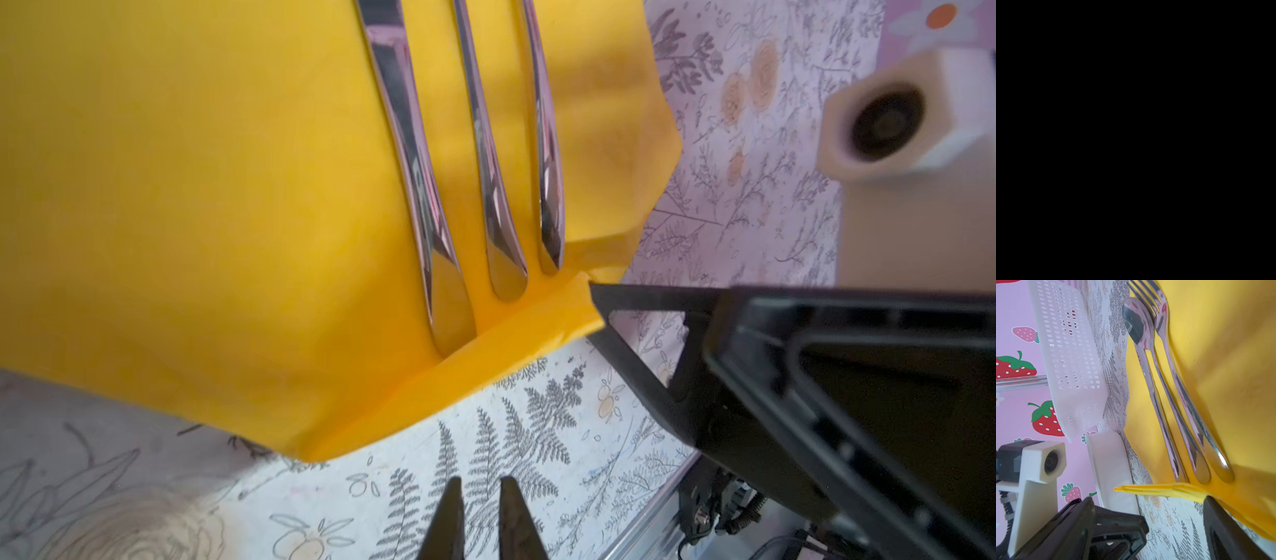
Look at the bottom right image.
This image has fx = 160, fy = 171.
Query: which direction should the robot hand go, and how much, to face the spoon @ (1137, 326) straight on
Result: The offset is 0.8 centimetres left and 9.1 centimetres up.
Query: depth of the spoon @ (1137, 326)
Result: It's 14.0 centimetres away.
